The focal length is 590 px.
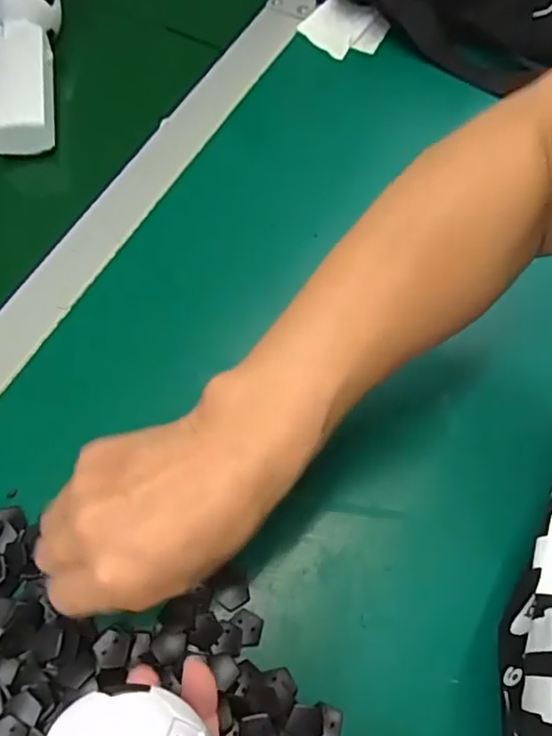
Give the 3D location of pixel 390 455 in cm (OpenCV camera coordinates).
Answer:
(6.9, 5.5, 35.2)

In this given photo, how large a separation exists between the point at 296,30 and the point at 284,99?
7.9 cm

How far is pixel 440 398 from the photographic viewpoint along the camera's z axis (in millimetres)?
378

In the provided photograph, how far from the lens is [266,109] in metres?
0.506

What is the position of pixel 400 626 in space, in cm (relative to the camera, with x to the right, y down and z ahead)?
(6.6, 13.8, 29.4)

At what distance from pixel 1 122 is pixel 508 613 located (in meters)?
0.462

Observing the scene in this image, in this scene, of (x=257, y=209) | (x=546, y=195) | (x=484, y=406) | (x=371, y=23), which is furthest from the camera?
(x=371, y=23)

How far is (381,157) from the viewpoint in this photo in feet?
1.706

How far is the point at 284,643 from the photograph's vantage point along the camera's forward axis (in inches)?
11.31

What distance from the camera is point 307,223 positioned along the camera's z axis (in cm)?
51.6

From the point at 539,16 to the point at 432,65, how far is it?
0.269 ft

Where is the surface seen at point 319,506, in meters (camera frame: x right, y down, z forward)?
(0.025, 0.081, 0.328)

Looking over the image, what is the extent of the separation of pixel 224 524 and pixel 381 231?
144mm

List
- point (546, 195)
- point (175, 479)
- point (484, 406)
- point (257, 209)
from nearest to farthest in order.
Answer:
point (175, 479) < point (546, 195) < point (484, 406) < point (257, 209)

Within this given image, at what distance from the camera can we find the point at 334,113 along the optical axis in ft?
1.691

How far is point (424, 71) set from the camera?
0.530m

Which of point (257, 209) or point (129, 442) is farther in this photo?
point (257, 209)

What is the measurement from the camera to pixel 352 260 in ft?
0.890

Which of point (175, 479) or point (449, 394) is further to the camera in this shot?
point (449, 394)

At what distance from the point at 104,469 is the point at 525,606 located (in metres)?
0.209

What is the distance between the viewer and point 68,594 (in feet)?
0.775

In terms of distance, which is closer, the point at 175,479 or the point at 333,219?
the point at 175,479

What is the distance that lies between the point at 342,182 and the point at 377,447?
25.7 centimetres
